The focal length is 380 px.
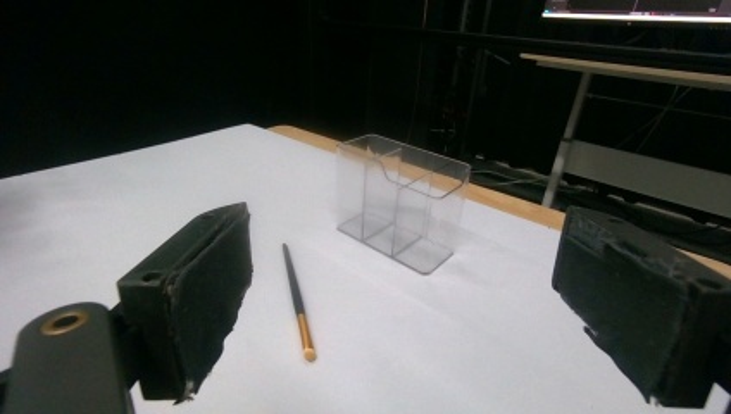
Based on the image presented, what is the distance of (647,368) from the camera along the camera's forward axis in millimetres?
68

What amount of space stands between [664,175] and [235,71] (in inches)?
63.89

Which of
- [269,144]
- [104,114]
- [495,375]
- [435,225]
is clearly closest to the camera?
[495,375]

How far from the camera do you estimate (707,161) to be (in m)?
1.589

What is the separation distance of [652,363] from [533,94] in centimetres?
217.0

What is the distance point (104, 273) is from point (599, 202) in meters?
2.112

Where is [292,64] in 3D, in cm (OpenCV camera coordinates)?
(-27.7, -54.2, 142.8)

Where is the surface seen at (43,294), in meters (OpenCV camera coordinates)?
(-0.276, 0.075, 0.320)

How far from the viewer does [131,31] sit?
930 mm

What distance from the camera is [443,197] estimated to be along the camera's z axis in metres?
0.332

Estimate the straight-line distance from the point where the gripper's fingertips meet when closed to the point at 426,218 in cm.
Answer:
23.3

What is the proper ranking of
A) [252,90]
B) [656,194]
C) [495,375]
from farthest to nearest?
[656,194] > [252,90] > [495,375]

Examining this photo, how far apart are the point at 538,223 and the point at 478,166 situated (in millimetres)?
1726

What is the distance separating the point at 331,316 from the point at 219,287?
25.0 cm

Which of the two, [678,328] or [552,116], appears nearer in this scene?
[678,328]

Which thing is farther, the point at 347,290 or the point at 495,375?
the point at 347,290

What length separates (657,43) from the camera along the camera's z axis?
1315mm

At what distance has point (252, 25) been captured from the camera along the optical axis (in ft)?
3.975

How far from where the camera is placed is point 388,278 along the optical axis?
0.363 m

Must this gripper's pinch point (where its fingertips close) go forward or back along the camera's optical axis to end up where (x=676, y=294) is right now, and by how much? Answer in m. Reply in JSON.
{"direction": "back", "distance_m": 0.050}

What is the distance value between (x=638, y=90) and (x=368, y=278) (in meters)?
1.816

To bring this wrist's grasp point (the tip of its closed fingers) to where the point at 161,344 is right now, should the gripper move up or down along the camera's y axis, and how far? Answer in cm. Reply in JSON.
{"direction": "down", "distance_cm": 1.6}

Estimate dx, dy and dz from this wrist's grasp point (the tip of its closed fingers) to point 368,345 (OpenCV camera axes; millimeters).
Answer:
(-6, 101, 178)

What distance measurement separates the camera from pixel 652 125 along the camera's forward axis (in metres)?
1.645

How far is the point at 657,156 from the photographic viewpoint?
1704mm

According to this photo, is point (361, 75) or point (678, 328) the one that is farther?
point (361, 75)

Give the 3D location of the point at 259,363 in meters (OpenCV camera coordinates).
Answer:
(-0.077, 0.114, 0.272)
